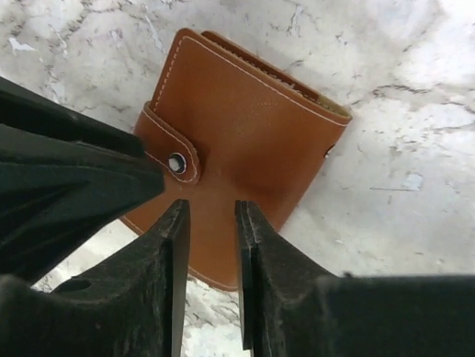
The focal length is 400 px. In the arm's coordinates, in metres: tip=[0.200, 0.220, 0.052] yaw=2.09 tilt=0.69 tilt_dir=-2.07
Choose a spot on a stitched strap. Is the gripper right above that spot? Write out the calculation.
Stitched strap: pixel (164, 142)
Spot straight below the gripper: (239, 185)
Gap right in the picture ≈ -0.034 m
Gap up in the picture ≈ 0.016 m
Picture right, in the arm's axes = (cos(yaw), sin(yaw)) = (cos(2.09), sin(2.09)) = (-0.496, 0.868)
Picture up, in the arm's axes = (-sin(yaw), cos(yaw)) = (-0.868, -0.496)
Move = gap right * picture right + gap up * picture up = -0.034 * (-0.496, 0.868) + 0.016 * (-0.868, -0.496) = (0.003, -0.037) m
Goal = tip + move = (0.200, 0.220) + (0.003, -0.037) = (0.203, 0.183) m
Length of the move = sqrt(0.003^2 + (-0.037)^2) = 0.037 m
Lined up (within 0.02 m)? 0.037 >= 0.02, so no
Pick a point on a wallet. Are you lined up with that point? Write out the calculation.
Wallet: pixel (238, 129)
Spot straight below the gripper: (239, 185)
Gap right in the picture ≈ 0.000 m
Gap up in the picture ≈ 0.024 m
Picture right, in the arm's axes = (cos(yaw), sin(yaw)) = (cos(2.09), sin(2.09)) = (-0.496, 0.868)
Picture up, in the arm's axes = (-sin(yaw), cos(yaw)) = (-0.868, -0.496)
Move = gap right * picture right + gap up * picture up = 0.000 * (-0.496, 0.868) + 0.024 * (-0.868, -0.496) = (-0.021, -0.012) m
Goal = tip + move = (0.200, 0.220) + (-0.021, -0.012) = (0.179, 0.208) m
Length of the move = sqrt((-0.021)^2 + (-0.012)^2) = 0.024 m
Lined up (within 0.02 m)? 0.024 >= 0.02, so no
